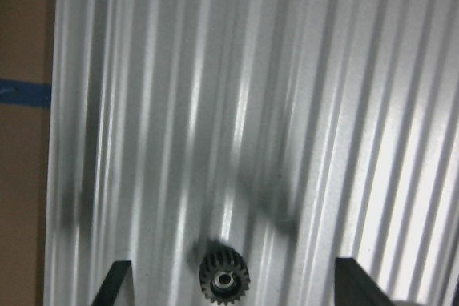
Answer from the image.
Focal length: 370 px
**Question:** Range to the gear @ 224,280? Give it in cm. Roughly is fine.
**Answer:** 16 cm

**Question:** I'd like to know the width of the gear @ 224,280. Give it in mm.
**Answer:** 21 mm

